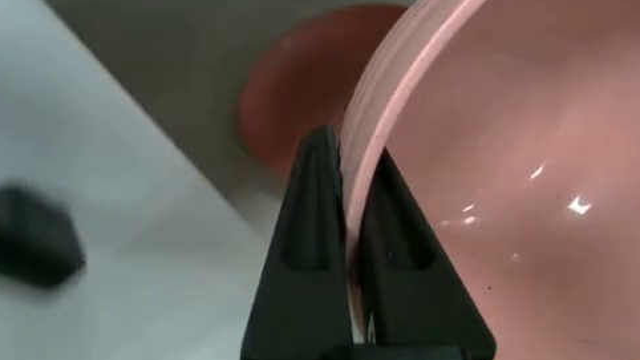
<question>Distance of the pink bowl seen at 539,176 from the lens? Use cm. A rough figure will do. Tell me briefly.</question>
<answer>18 centimeters from the camera.</answer>
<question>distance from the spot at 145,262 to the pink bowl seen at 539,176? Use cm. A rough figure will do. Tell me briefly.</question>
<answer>Estimated: 15 centimeters.</answer>
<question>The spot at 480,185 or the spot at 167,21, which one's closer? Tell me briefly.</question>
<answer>The spot at 480,185, by the look of it.</answer>
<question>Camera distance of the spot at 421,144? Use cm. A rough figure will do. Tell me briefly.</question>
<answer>I'd estimate 16 centimeters.</answer>
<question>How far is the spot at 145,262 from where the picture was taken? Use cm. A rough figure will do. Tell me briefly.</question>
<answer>The camera is 14 centimeters from the spot at 145,262.</answer>
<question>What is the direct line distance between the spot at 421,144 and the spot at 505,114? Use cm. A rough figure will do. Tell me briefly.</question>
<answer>~4 centimeters</answer>
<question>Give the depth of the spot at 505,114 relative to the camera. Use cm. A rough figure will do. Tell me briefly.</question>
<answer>Close to 16 centimeters.</answer>
